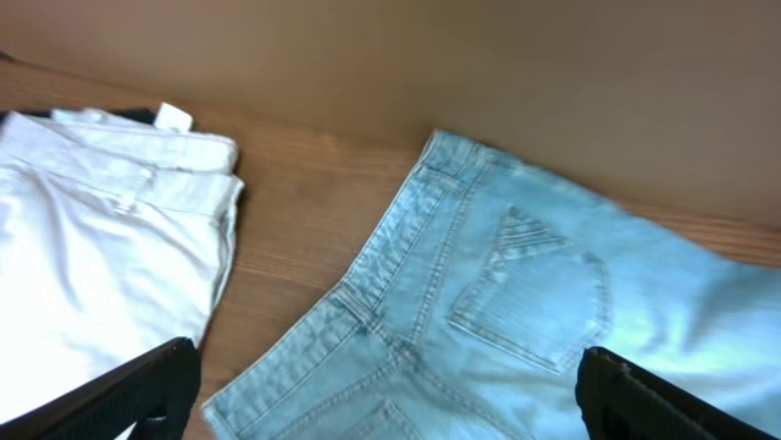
> What about the denim near (508,274), within 40 centimetres of the jaw tips?
Yes
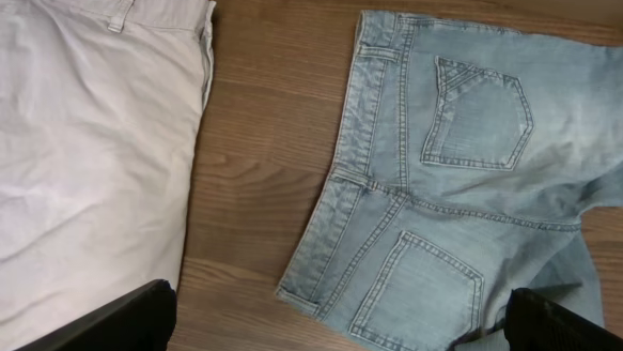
> What about the denim near (511,127), within 76 centimetres of the jaw tips?
Yes
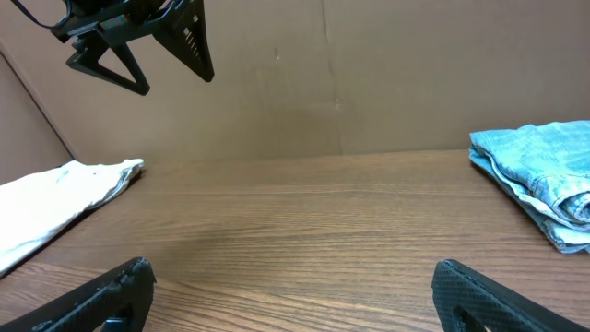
> What about the denim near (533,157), within 18 centimetres of the jaw tips?
No
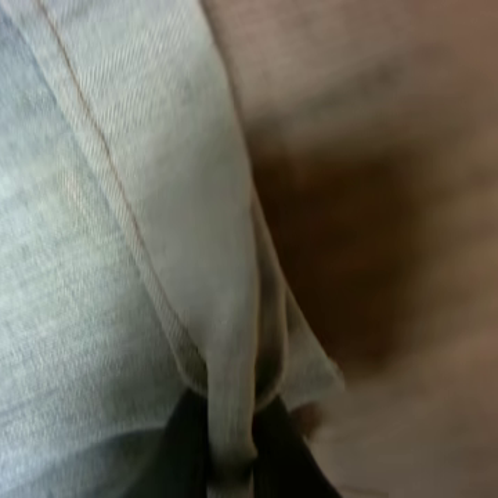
> What about the denim, within 7.4 centimetres of the jaw tips?
Yes
